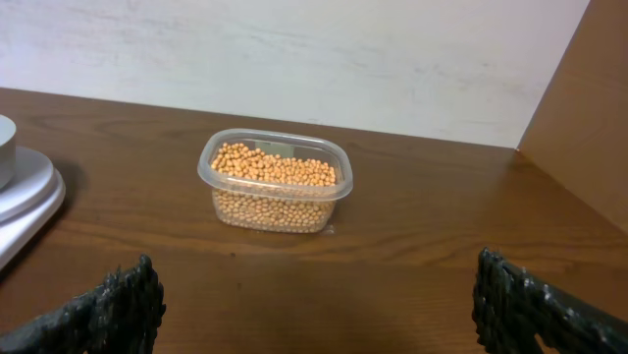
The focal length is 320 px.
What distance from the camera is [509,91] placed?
625 millimetres

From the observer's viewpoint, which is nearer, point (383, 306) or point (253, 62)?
point (383, 306)

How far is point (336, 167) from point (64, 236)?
28.5 cm

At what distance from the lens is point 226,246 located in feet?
1.067

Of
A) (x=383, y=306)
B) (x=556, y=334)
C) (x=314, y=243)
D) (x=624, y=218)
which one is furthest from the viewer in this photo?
(x=624, y=218)

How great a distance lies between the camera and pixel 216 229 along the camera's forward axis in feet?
1.125

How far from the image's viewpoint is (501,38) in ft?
1.866

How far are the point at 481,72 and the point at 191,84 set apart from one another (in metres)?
0.536

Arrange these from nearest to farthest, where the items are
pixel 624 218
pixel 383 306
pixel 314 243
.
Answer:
pixel 383 306
pixel 314 243
pixel 624 218

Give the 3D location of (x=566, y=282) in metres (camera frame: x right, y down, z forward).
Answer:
(0.296, 0.124, 0.365)

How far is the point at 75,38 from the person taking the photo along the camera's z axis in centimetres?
50.8

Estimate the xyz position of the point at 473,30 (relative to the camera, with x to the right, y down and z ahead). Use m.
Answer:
(0.286, -0.254, 0.557)

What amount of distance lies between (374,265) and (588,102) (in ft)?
1.696

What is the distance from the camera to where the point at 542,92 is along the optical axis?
2.077 feet

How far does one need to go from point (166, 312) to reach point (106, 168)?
9.21 inches

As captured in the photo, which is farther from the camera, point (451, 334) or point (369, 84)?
point (369, 84)

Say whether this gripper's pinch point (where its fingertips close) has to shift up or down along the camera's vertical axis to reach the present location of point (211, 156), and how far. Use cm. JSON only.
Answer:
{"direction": "up", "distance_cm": 5.4}

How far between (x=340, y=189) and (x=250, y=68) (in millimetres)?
342

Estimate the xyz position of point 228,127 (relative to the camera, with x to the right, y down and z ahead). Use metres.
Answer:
(-0.145, -0.084, 0.557)

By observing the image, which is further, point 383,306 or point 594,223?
point 594,223

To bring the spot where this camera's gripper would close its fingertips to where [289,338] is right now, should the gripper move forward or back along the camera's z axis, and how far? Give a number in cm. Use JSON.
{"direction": "forward", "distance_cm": 16.0}

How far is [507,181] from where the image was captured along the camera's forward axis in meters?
0.562

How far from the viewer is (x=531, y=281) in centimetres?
7.1

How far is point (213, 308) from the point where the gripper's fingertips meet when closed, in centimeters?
20.4

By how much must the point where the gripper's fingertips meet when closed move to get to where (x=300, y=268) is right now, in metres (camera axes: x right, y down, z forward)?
(-0.010, 0.058, 0.223)

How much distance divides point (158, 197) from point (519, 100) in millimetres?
679

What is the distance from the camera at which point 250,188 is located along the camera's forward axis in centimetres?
29.6
